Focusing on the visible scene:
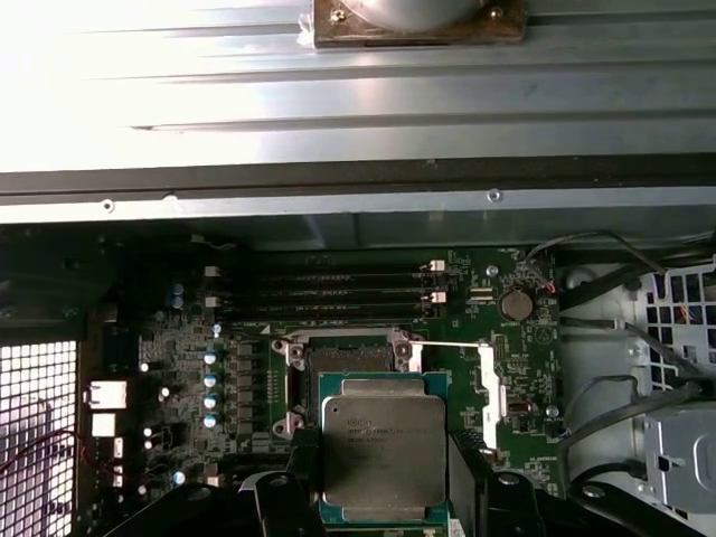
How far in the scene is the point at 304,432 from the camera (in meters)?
0.152

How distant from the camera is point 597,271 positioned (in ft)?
1.033

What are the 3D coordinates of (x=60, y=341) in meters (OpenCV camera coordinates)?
(-0.171, 0.039, 0.252)

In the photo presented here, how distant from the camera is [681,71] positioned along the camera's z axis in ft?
1.063

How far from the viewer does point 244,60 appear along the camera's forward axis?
1.097ft

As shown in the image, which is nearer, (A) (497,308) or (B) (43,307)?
(B) (43,307)

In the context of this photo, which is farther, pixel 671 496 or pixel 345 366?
pixel 345 366

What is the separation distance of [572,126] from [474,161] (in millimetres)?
215

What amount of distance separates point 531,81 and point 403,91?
96mm

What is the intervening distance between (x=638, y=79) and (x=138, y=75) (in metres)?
0.376

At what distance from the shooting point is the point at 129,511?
283mm

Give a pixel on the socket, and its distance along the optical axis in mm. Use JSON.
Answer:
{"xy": [352, 358], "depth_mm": 296}

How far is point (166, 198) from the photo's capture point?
0.517ft

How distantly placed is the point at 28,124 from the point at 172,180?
0.267 m

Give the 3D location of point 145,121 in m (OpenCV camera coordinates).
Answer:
(-0.160, -0.116, 0.332)

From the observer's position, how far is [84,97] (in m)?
0.334

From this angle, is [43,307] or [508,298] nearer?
[43,307]

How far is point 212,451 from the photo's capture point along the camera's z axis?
0.966ft
